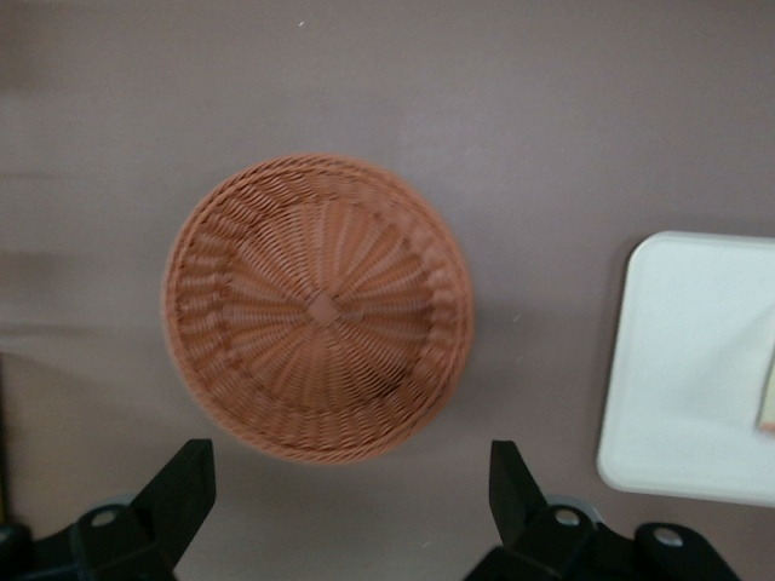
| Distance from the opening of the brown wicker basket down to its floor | 4.4 centimetres |
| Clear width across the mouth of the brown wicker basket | 27.4 centimetres |
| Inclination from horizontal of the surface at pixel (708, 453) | 0° |
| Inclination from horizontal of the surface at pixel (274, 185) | 56° |
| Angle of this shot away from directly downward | 9° |
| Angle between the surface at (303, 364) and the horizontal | 4° |
